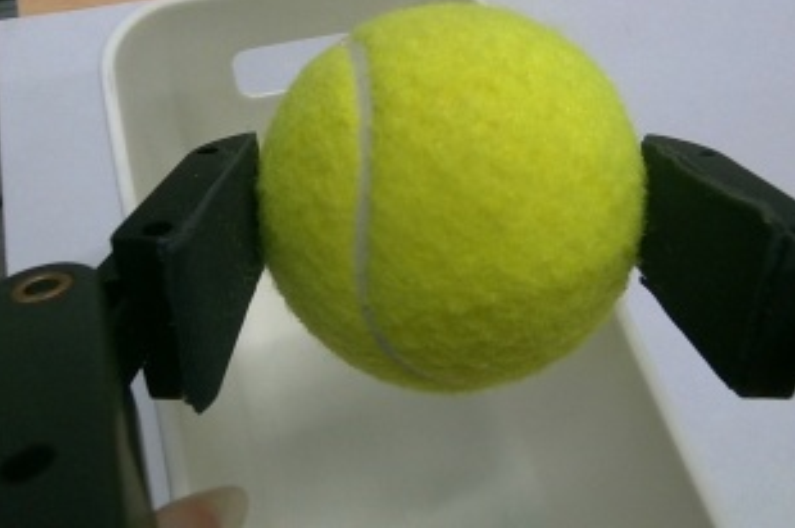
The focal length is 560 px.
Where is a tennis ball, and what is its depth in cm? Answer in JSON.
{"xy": [452, 170], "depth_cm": 8.0}
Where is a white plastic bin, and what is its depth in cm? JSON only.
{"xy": [350, 452], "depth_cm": 19.3}
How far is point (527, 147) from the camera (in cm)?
8.1
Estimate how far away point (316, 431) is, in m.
0.194
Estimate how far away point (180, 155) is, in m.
0.174
